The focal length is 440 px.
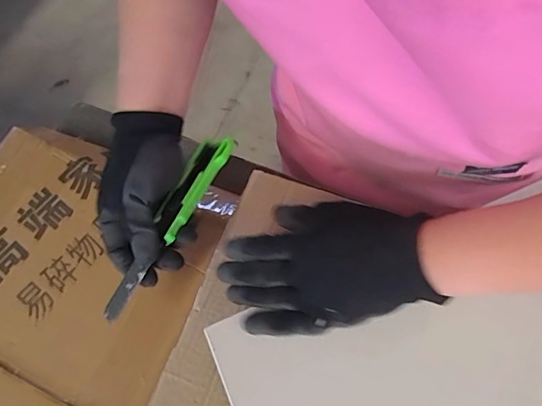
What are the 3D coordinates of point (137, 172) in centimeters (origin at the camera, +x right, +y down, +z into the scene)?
(-11.1, -2.6, 36.4)

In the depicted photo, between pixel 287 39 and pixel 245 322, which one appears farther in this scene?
pixel 245 322

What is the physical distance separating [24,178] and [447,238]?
435 millimetres

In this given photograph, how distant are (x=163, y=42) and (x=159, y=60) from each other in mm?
15

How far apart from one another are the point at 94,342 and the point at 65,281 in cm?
6.8

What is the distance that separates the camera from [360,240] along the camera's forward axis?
0.319 meters

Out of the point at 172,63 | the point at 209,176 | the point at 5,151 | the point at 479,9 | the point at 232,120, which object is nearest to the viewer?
the point at 479,9

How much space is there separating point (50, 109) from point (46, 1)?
20.48 inches

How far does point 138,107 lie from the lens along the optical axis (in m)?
0.374

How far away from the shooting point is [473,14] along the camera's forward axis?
0.526 feet

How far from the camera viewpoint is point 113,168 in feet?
1.250

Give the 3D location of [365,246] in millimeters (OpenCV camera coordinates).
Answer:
(67, 31, 316)

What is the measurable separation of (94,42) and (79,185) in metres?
1.406

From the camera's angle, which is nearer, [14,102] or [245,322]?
[245,322]

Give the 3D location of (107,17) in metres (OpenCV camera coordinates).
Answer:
(-0.654, -0.741, 1.757)

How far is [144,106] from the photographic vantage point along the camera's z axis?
0.375m

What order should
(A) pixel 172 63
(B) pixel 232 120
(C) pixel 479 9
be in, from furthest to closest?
(B) pixel 232 120 → (A) pixel 172 63 → (C) pixel 479 9

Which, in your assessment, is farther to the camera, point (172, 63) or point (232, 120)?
point (232, 120)

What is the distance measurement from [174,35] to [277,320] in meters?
0.249

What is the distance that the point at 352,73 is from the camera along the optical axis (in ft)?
0.836

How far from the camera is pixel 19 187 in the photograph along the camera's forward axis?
0.478m

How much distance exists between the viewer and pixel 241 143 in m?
1.359

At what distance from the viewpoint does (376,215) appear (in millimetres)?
323
